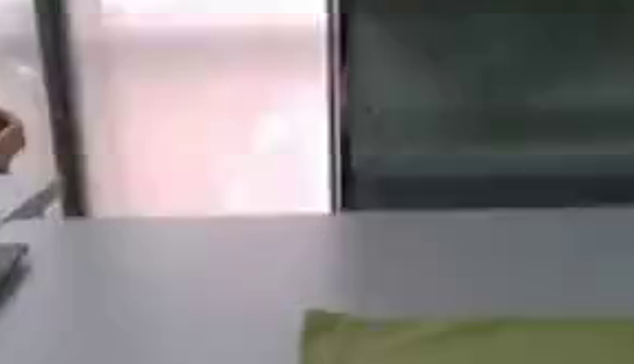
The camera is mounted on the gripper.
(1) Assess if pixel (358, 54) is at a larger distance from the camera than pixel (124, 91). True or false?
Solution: False
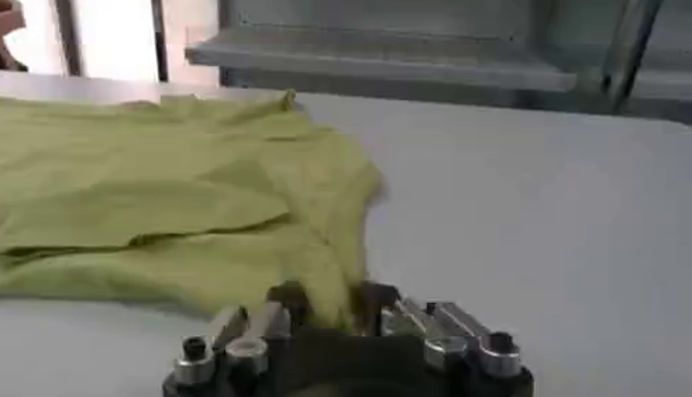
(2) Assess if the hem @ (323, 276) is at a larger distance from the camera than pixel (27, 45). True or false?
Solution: False
